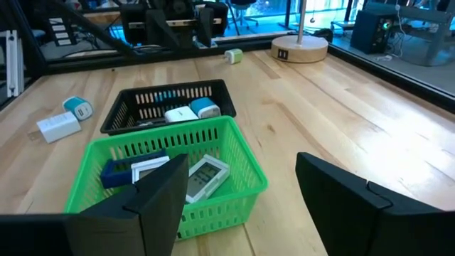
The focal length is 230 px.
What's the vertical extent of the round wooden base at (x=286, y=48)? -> Approximately 33 mm
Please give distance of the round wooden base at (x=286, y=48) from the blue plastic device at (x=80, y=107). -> Approximately 449 mm
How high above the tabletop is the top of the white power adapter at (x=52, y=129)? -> Approximately 24 mm
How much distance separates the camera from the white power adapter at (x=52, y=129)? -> Approximately 326 mm
